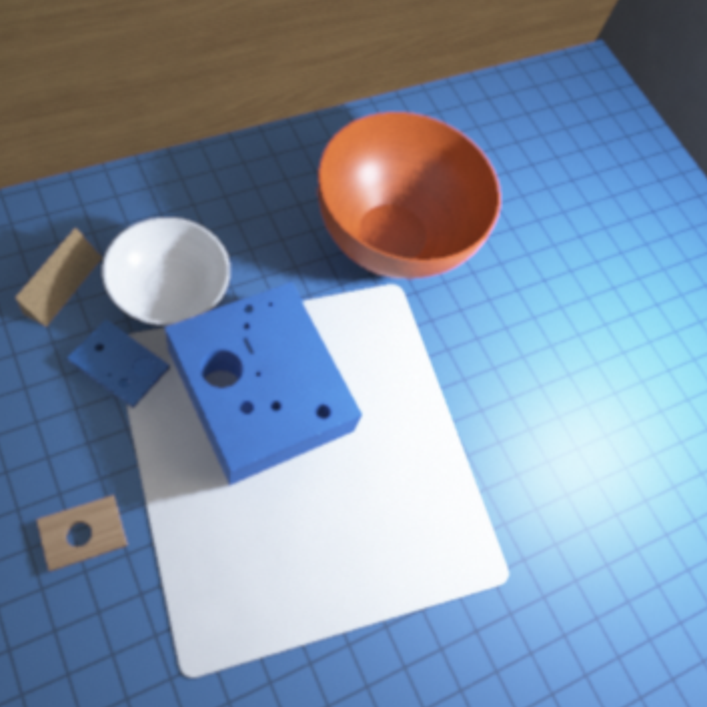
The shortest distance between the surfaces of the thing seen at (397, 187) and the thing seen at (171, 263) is 12.9 centimeters.
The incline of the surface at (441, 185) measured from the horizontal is 48°.
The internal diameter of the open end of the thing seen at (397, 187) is 22.6 centimeters.
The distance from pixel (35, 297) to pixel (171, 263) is 17.0 centimeters.
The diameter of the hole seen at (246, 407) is 1.7 centimeters.
